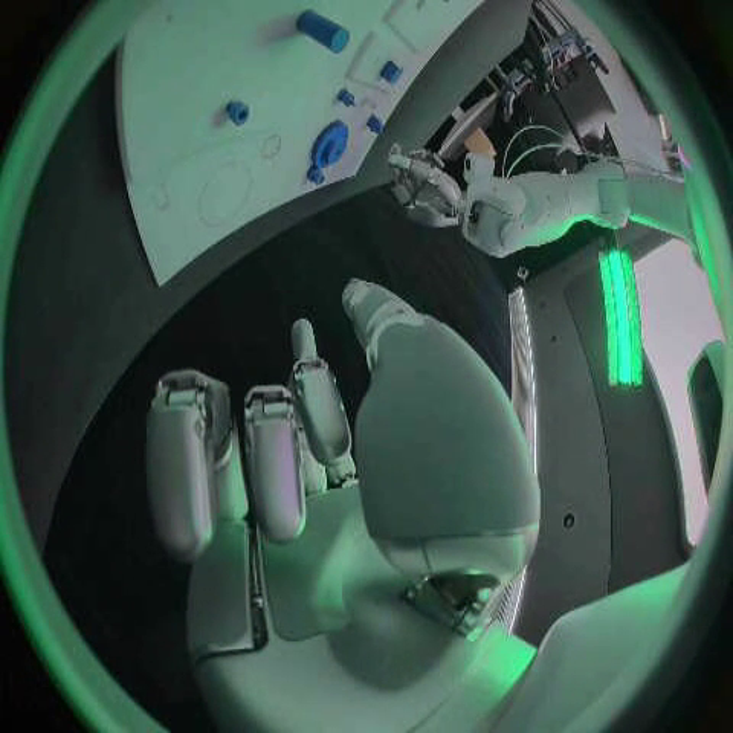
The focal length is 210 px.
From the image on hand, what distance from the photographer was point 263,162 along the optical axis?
0.540ft

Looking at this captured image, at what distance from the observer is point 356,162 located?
1.075 feet

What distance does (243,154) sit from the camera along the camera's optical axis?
0.445 ft

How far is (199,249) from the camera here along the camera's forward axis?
0.573ft

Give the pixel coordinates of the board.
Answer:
(199, 92)

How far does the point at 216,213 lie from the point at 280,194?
0.104m

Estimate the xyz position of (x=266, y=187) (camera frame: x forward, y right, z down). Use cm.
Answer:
(20.0, -11.5, -17.5)

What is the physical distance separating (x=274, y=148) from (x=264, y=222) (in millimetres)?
142

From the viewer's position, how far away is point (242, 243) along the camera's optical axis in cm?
26.8

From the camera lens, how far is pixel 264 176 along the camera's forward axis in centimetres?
18.3

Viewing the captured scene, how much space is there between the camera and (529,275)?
2224mm

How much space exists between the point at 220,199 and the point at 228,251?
0.365 ft

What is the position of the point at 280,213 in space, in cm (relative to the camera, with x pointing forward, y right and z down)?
(30.2, -13.9, -21.2)

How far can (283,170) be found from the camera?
200 mm
